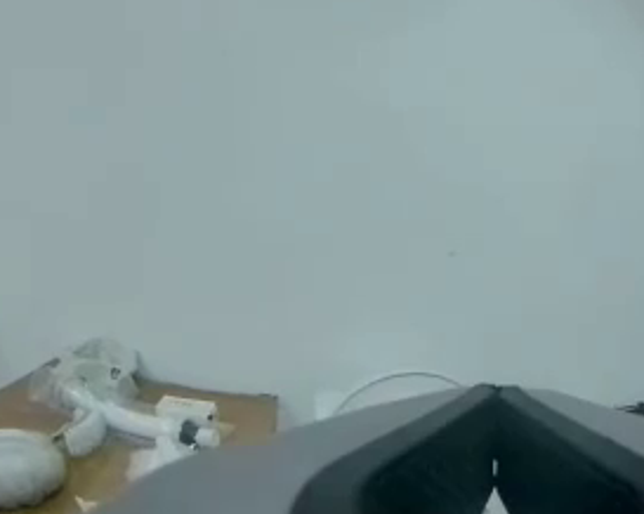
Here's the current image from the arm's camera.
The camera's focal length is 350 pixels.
- Using depth, how far is point (251, 295) from point (251, 213)?
- 7.3 inches.
- Using depth, how far is point (279, 140) from point (411, 83)?
- 13.8 inches.
- Using depth, how far is point (199, 208) from point (265, 232)?
- 6.3 inches.
- What's the distance from my viewpoint to point (411, 83)?
- 32.4 inches.
- Please tell me the depth of point (279, 140) as seen from the camera.
- 33.3 inches.
- what depth is point (265, 232) at
- 34.0 inches.
